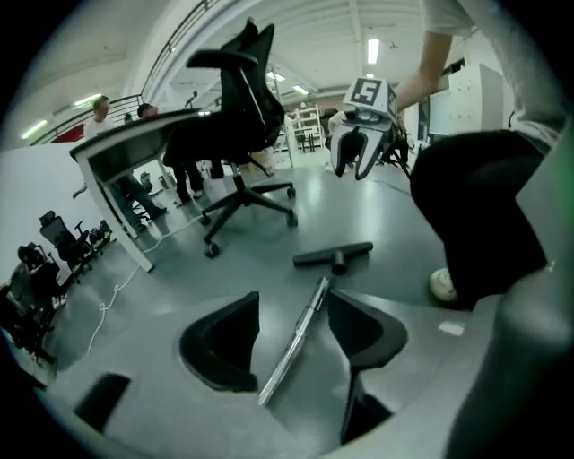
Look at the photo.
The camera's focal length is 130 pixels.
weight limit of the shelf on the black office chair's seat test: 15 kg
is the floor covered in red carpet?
no, it's a smooth greyish floor
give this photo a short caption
gripper over a floor tool in a workspace
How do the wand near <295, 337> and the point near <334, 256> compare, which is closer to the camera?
wand
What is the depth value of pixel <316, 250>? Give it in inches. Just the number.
18.7
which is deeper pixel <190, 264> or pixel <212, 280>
pixel <190, 264>
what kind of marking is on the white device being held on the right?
it has a black and white square marker that looks like a printed tag.
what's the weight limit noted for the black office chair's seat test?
15 kg
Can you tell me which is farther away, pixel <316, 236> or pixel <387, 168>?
pixel <387, 168>
